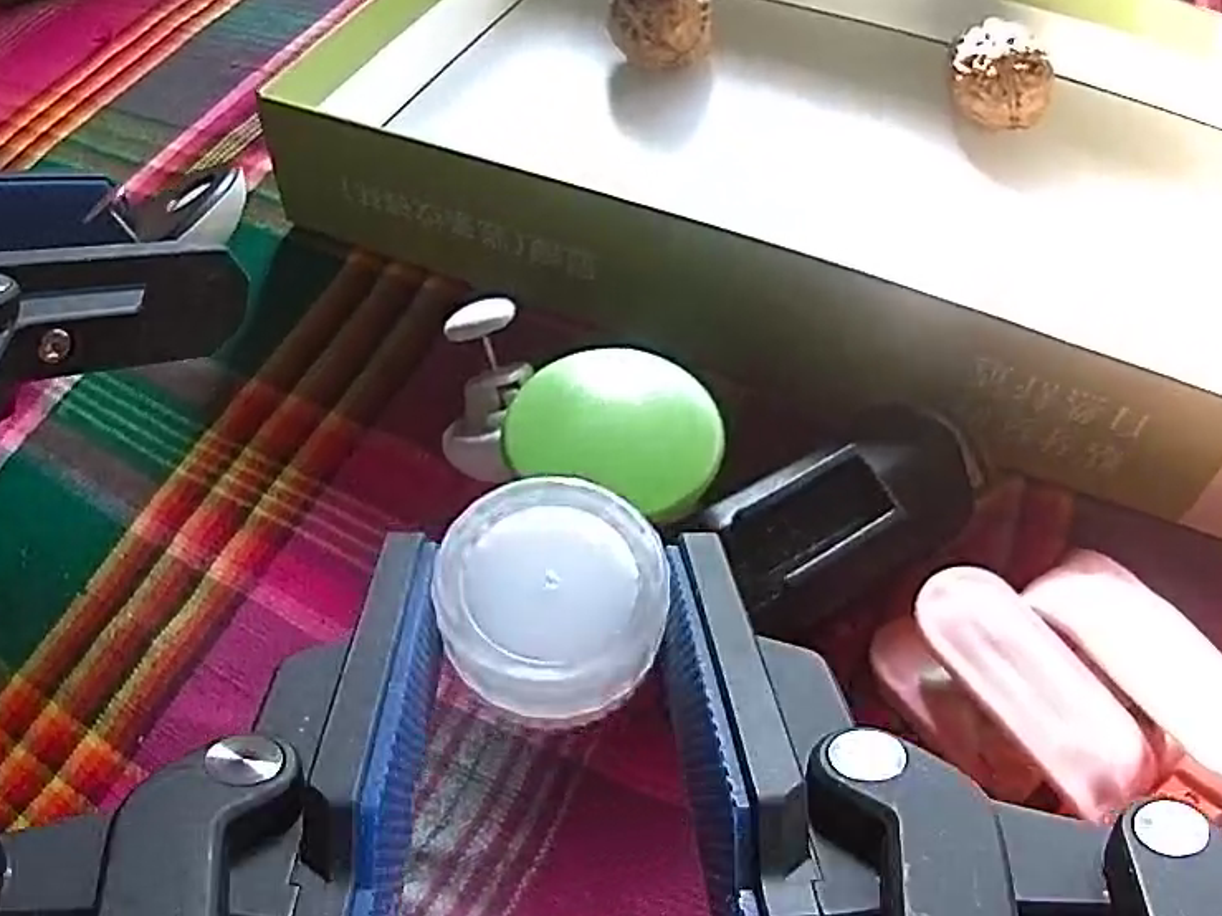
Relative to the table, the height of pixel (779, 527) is 2.1 cm.
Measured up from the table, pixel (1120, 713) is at 2.1 cm.
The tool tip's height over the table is 3.4 cm.
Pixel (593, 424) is 2.9 cm above the table.
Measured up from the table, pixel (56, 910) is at 7.6 cm.
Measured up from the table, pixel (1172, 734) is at 2.1 cm.
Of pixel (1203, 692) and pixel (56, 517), pixel (1203, 692) is higher.
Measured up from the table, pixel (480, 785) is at 0.0 cm.
